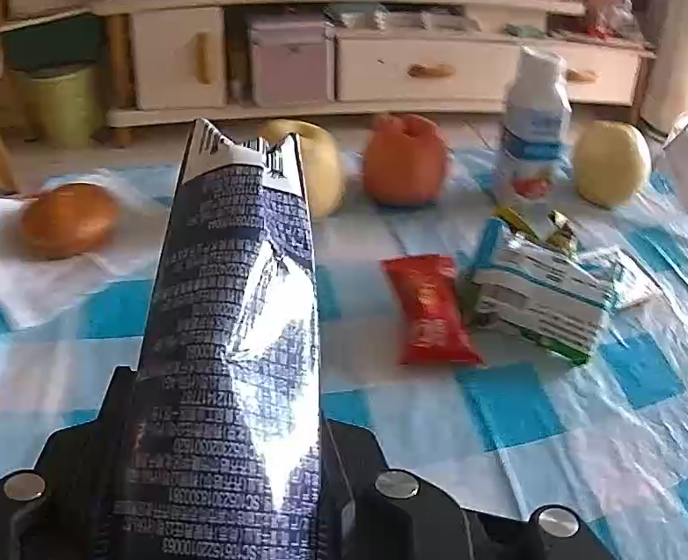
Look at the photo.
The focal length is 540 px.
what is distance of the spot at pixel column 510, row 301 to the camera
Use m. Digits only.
0.329
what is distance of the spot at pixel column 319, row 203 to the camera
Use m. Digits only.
0.400
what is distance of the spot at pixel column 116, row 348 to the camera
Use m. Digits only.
0.308
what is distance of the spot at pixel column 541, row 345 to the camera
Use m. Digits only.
0.337
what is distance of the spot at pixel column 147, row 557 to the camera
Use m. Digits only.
0.066
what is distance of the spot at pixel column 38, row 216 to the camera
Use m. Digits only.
0.355
